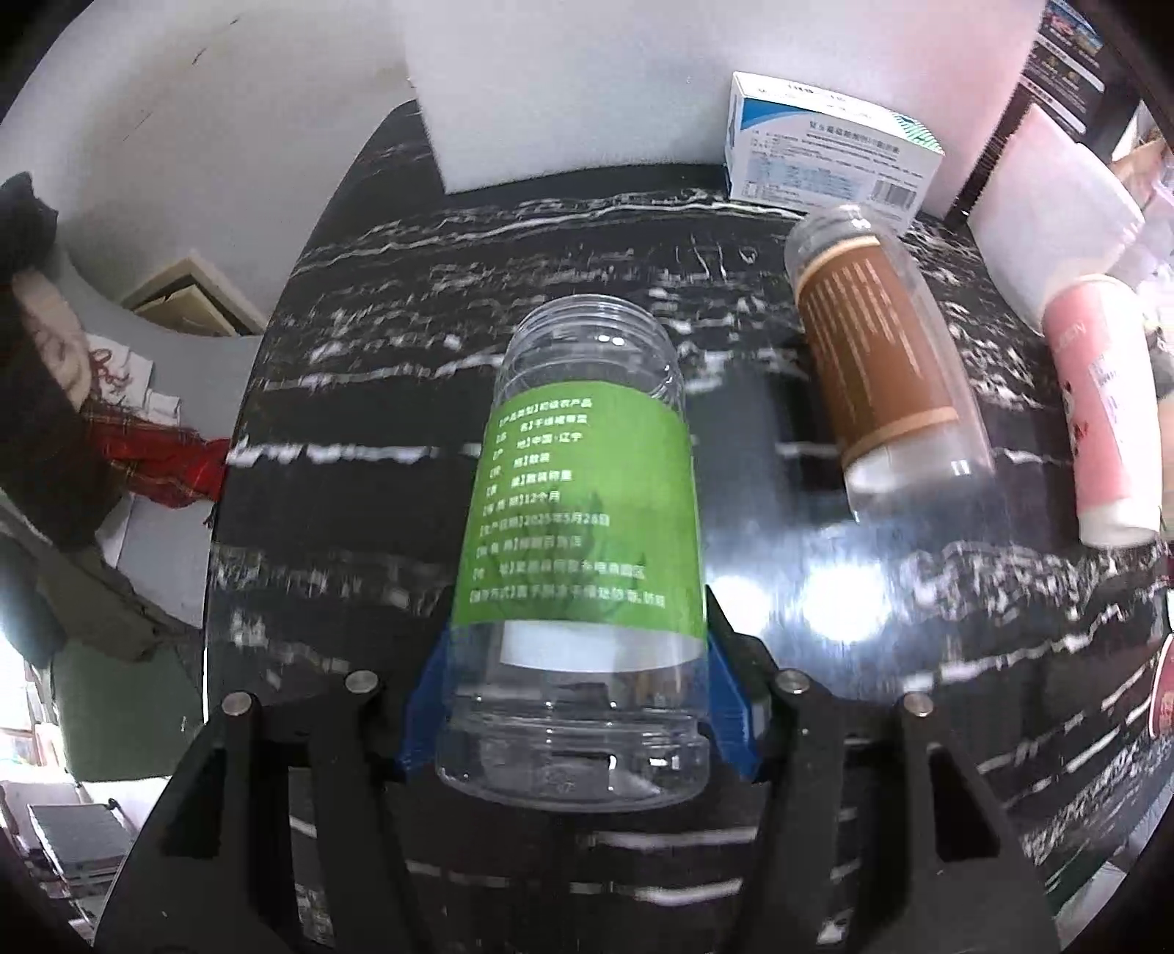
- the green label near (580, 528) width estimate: 5 cm
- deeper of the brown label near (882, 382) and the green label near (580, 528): the brown label
